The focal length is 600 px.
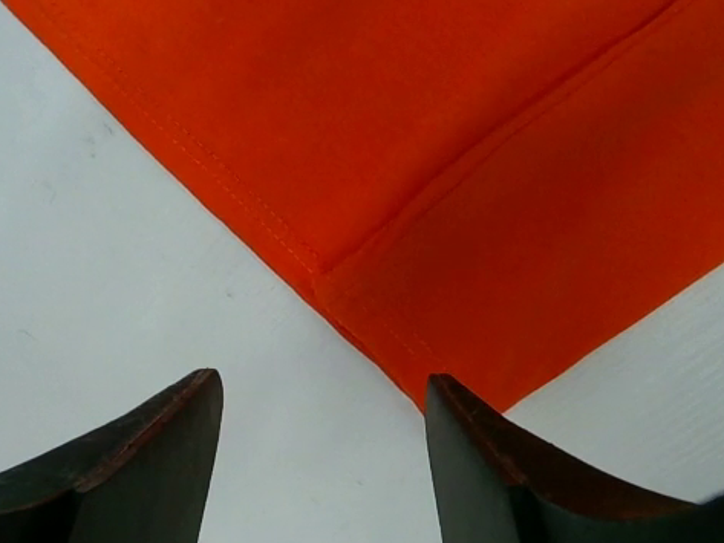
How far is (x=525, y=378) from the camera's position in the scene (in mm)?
231

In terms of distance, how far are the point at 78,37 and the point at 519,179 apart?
0.565 feet

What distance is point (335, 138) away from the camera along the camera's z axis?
0.218 metres

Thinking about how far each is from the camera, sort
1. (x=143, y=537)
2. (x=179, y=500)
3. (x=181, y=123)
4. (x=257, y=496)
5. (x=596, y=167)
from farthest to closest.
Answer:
1. (x=257, y=496)
2. (x=181, y=123)
3. (x=596, y=167)
4. (x=179, y=500)
5. (x=143, y=537)

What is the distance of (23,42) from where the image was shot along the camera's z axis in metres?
0.235

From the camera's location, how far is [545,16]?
19.7 cm

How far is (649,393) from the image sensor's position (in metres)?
0.226

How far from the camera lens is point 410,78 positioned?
208 mm

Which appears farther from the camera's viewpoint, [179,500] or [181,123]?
[181,123]

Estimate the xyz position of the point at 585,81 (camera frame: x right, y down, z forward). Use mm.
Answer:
(72, -61, 200)

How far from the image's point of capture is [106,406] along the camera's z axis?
0.276 metres

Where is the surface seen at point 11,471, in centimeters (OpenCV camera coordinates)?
(-5.0, 2.9, 8.2)

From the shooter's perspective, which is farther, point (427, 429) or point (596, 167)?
point (596, 167)

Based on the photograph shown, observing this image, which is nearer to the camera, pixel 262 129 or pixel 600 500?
pixel 600 500

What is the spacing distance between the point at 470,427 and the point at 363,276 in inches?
5.00

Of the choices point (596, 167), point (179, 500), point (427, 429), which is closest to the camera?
point (179, 500)

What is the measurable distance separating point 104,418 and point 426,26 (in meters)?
0.222

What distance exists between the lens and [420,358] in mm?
236

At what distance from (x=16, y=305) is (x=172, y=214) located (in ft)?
0.313

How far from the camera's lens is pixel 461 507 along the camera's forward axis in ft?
0.338

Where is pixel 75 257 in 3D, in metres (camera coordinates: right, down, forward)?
(-0.125, -0.006, 0.257)

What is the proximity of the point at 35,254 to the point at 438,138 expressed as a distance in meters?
0.182

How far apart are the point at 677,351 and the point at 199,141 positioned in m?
0.194
